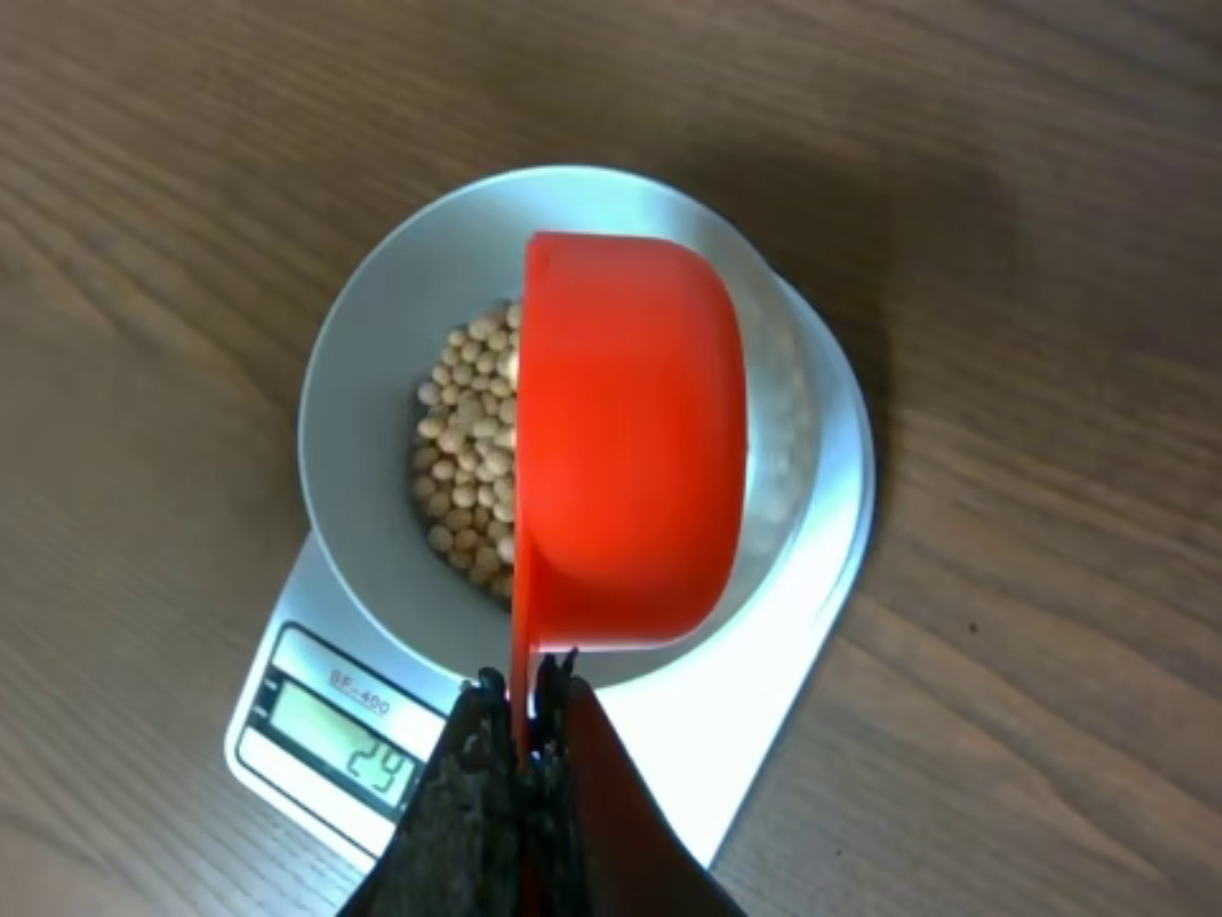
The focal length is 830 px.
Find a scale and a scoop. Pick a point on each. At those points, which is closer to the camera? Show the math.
Scale: pixel (347, 699), depth ≈ 26.2 cm
Scoop: pixel (630, 411), depth ≈ 9.0 cm
Comparison: 9.0 < 26.2
Closer: scoop
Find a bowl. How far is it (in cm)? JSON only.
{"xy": [444, 266], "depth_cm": 21.2}
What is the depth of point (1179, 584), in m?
0.22
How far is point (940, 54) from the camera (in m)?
0.24
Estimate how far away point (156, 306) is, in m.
0.32
